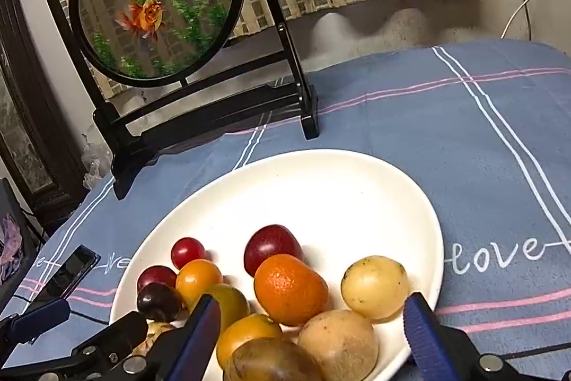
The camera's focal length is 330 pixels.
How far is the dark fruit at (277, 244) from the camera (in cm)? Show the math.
True size ≈ 3.7 cm
Endpoints: (244, 256), (296, 239)
Size in pixels = √((296 − 244)² + (256 − 239)²) = 55 px
Depth = focal length × true size / size in pixels = 330 × 3.7 / 55 = 22.2 cm
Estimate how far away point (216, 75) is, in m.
0.429
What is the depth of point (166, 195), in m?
0.398
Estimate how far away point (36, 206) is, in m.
1.369
